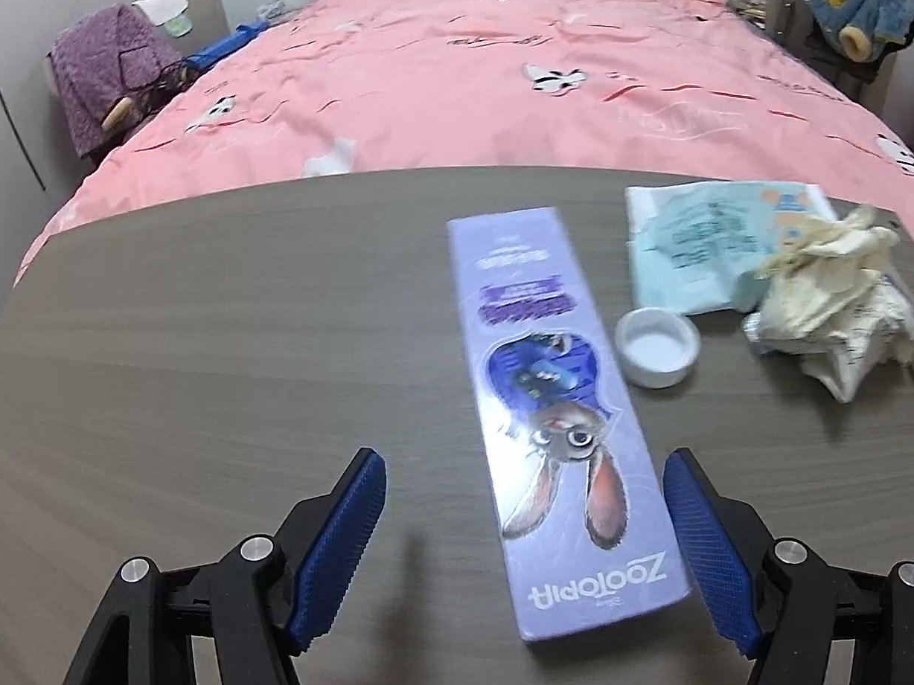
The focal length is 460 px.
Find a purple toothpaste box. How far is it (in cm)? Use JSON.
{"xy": [589, 545], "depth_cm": 10.4}
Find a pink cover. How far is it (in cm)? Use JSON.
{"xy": [449, 65], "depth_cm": 53.6}
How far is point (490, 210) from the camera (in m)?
0.227
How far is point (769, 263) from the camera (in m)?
0.160
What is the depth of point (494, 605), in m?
0.121
